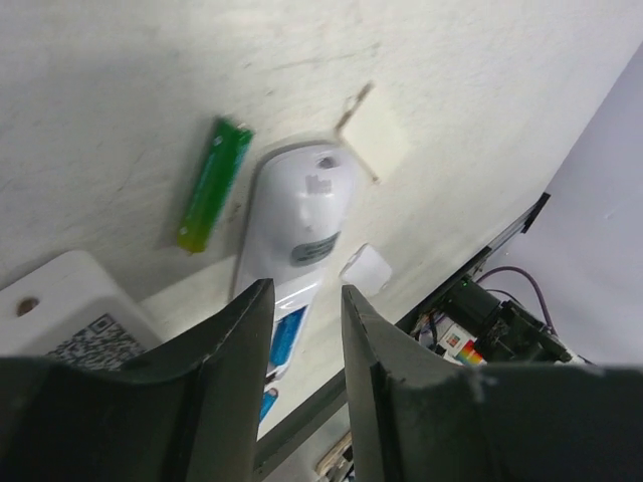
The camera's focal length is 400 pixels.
Query: What would a ruler say the green battery at [231, 141] is, lengthwise? In m, please. A rough figure will do.
Result: 0.04m
Query: What's the distance from my viewpoint to the green battery at [231, 141]? In m, please. A rough figure will do.
Result: 0.11m
